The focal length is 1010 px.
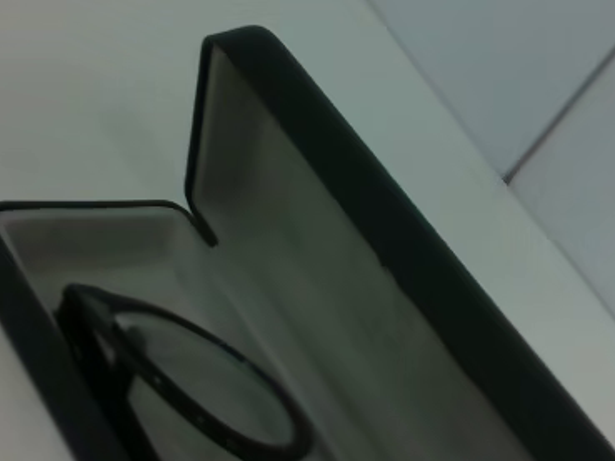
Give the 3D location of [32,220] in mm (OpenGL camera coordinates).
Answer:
(-70, 3, -257)

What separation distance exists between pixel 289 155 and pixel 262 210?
2.9cm

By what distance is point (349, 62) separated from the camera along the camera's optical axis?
1.523ft

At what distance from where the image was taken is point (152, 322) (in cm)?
25.9

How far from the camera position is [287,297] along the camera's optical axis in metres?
0.264

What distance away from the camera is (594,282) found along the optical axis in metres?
0.427

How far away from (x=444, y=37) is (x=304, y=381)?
26.1 centimetres

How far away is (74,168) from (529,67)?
22.8 cm

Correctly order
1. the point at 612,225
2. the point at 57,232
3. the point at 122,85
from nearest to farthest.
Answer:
the point at 57,232 → the point at 122,85 → the point at 612,225

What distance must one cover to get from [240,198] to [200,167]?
1.9 cm

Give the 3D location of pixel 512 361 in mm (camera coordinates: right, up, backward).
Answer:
(40, -26, -198)

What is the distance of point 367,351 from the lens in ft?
0.778

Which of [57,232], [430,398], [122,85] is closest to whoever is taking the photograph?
[430,398]

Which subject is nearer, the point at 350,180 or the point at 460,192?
the point at 350,180

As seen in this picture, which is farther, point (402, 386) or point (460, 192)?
point (460, 192)

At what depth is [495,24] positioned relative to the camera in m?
0.462

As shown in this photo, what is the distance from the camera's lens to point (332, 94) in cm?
43.4

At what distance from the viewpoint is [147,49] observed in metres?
0.377

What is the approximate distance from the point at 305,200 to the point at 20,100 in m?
0.120

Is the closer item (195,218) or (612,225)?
(195,218)

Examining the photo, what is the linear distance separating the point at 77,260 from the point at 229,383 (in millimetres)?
51

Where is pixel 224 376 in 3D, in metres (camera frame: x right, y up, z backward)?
(-0.022, -0.038, -0.262)

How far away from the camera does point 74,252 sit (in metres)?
0.262
